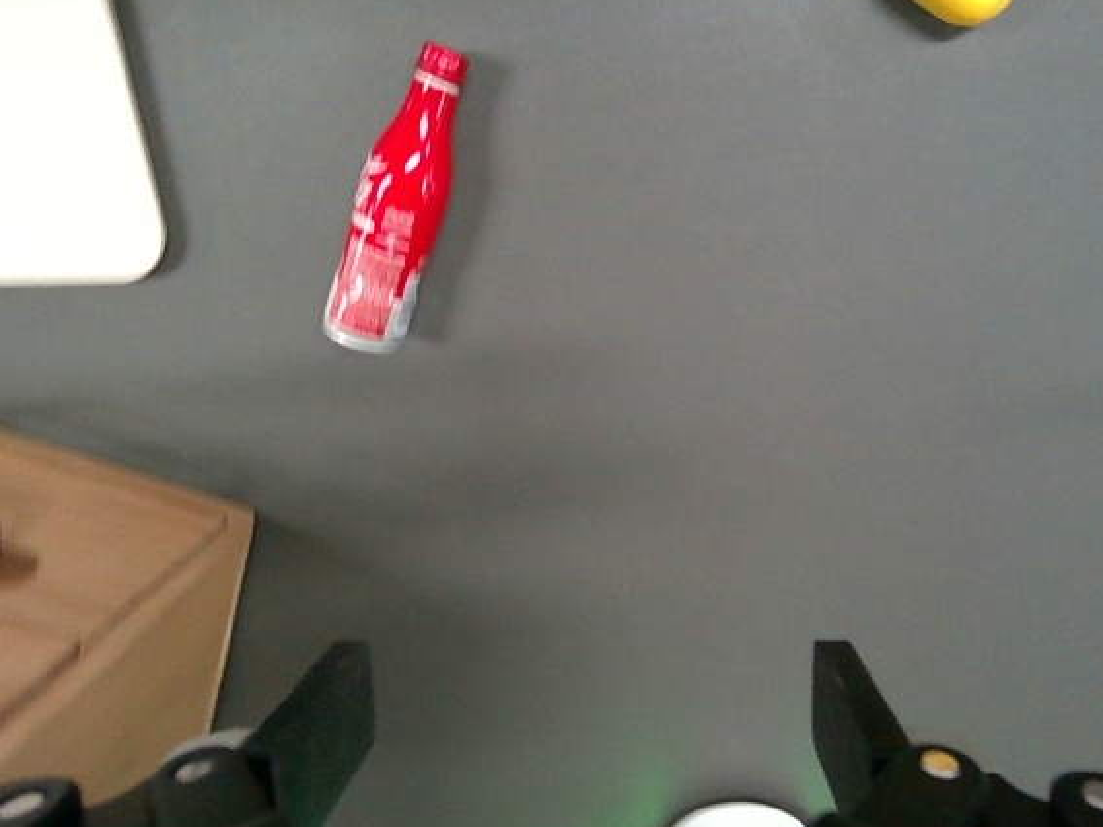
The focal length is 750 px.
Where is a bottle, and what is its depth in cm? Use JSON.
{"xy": [409, 172], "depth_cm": 44.0}
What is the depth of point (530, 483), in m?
0.55
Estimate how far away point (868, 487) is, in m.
0.55
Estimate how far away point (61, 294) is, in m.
0.51
